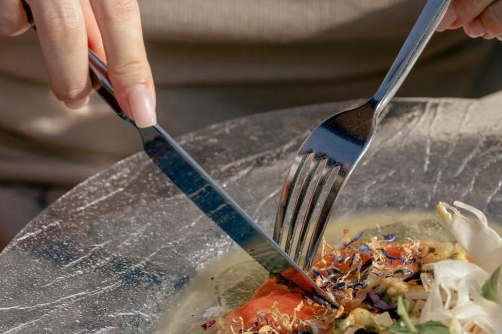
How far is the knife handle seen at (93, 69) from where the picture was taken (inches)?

~21.9 inches

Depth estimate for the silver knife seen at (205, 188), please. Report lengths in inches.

~20.7 inches

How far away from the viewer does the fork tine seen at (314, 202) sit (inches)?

~20.6 inches

